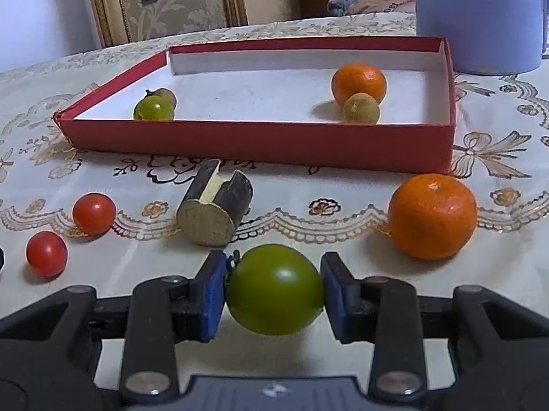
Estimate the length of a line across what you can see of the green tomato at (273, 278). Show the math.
Real size ≈ 3.0 cm
Endpoints: (273, 243), (273, 336)
Apparent size = 336 − 243 = 93 px
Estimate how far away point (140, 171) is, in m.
0.317
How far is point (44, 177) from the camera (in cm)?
33.2
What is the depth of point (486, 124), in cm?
30.2
